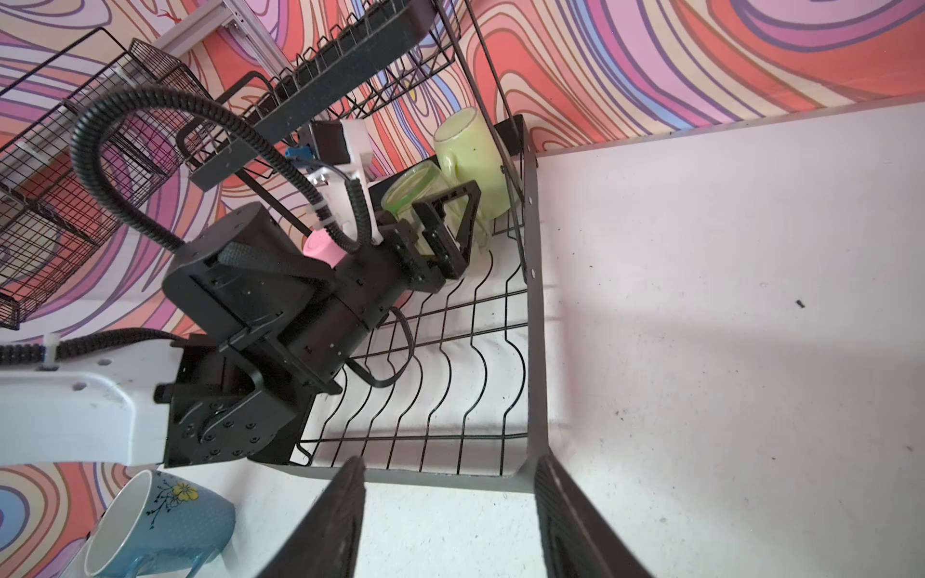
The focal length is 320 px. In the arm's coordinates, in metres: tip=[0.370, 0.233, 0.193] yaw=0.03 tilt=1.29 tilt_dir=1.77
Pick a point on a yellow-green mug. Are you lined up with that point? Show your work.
Yellow-green mug: at (470, 150)
Spot straight below the gripper: (578, 555)
Error right in the image ≈ 0.004 m
Error up in the image ≈ 0.320 m
Image right, in the arm's axes = (cos(yaw), sin(yaw)) = (cos(0.03), sin(0.03)) = (1.000, 0.030)
Image up, in the arm's axes = (-sin(yaw), cos(yaw)) = (-0.030, 1.000)
Move = error right · image right + error up · image up = 0.004 · (1.000, 0.030) + 0.320 · (-0.030, 1.000) = (-0.006, 0.320) m
Goal = tip + move = (0.370, 0.233) + (-0.006, 0.320) = (0.364, 0.553) m
Distance to move = √((-0.006)² + 0.320²) = 0.320 m
Lined up (within 0.02 m)? 0.320 ≥ 0.02, so no
